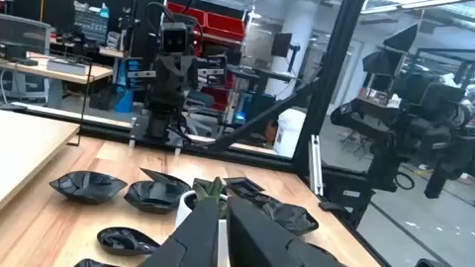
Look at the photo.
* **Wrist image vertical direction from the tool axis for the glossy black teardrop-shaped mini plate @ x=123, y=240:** down
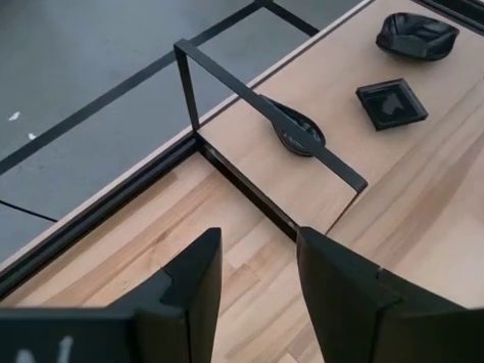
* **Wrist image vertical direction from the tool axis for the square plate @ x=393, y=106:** up
